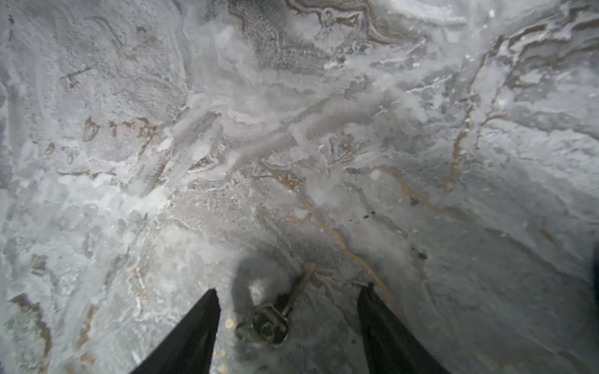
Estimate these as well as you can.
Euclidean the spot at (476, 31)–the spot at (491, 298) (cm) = 12.2
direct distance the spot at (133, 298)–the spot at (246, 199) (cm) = 8.2
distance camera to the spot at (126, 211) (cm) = 12.7
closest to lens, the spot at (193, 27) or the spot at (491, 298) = spot at (491, 298)
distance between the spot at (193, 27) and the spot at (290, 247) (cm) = 14.7
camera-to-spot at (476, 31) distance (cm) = 10.8
